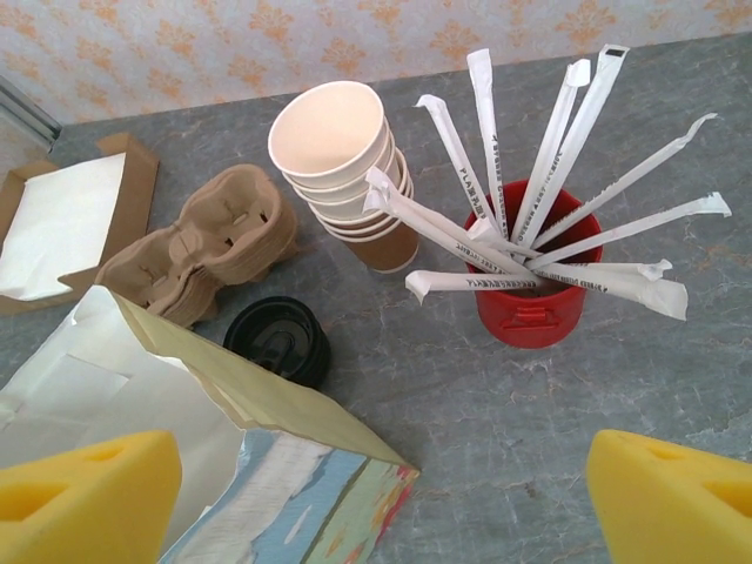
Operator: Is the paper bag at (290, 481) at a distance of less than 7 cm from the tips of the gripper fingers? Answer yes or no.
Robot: no
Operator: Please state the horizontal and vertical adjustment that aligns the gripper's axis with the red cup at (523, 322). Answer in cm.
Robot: 10.3 cm to the right, 10.2 cm down
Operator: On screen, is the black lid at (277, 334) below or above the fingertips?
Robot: above
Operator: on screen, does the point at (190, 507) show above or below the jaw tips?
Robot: below
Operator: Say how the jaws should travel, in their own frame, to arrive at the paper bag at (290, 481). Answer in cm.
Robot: 3.7 cm to the left, 8.5 cm down, 6.4 cm forward
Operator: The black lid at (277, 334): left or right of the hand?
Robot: left
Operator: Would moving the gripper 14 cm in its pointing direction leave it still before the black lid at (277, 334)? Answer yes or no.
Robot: yes
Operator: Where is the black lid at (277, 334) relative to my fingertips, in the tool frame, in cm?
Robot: 9.7 cm to the left, 16.3 cm down, 29.6 cm forward
